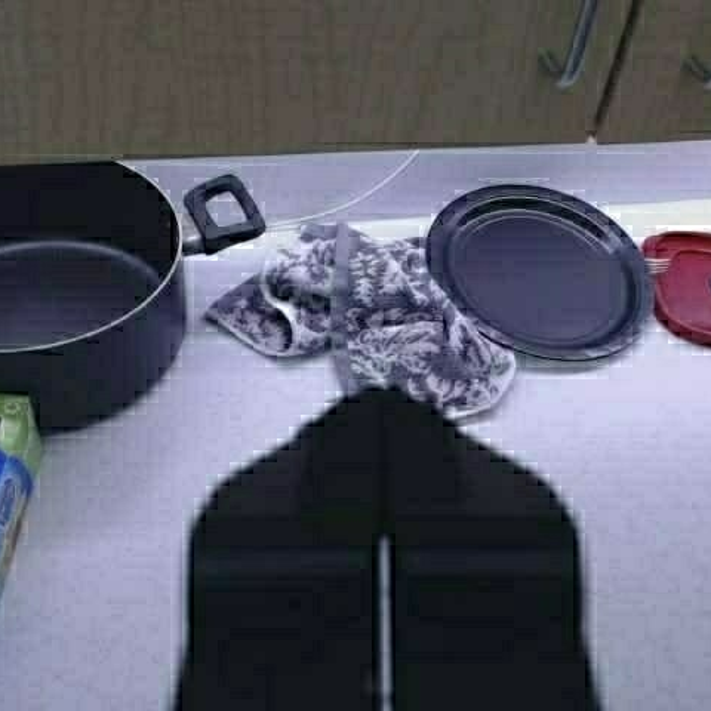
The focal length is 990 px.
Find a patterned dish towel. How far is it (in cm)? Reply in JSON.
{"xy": [347, 295], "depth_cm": 81.2}
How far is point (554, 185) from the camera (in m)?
0.971
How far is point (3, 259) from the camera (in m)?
0.847
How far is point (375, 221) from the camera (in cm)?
93.9
